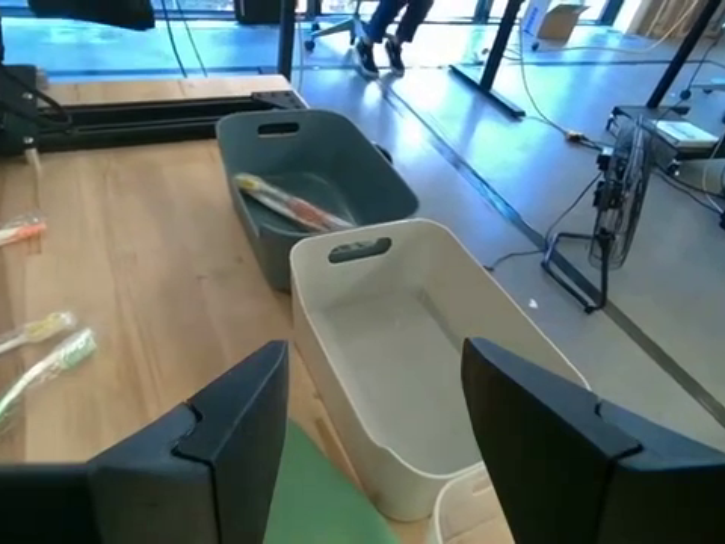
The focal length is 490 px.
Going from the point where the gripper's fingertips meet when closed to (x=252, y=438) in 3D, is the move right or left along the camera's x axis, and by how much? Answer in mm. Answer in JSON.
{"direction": "left", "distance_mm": 22}

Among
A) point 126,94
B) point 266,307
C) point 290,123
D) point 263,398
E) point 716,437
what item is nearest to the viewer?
point 263,398

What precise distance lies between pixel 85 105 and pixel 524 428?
65.8 centimetres

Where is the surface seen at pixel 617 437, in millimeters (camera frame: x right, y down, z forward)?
(32, 21, 64)

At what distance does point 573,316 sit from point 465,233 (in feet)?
1.726

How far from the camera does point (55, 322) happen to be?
1.152 feet

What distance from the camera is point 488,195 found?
7.494ft

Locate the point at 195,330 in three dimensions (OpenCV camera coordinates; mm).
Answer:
(-134, 46, 383)

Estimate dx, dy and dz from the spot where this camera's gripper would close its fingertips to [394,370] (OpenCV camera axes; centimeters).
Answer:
(2.0, 6.0, 28.0)

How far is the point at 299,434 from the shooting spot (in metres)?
0.321

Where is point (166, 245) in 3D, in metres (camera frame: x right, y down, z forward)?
(-0.184, -0.025, 0.448)

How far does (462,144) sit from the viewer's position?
8.560ft

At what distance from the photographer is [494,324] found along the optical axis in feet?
1.211

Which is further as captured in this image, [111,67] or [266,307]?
[111,67]

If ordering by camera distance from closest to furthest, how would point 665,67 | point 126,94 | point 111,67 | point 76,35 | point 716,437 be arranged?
point 126,94 → point 716,437 → point 111,67 → point 76,35 → point 665,67

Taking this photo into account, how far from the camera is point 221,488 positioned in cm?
6.0

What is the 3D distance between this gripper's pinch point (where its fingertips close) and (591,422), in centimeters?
4.9

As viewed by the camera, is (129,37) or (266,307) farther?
(129,37)

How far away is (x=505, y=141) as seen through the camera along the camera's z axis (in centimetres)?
271.4

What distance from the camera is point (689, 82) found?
11.741ft

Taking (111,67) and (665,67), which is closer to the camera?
(111,67)

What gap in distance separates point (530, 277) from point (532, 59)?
8.621 feet

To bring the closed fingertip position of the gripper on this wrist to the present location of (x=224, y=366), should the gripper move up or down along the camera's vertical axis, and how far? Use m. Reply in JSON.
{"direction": "down", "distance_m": 0.053}

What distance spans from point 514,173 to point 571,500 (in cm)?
256.4

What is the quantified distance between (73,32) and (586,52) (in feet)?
12.881

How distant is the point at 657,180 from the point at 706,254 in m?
0.628

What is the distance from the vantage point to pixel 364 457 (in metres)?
0.294
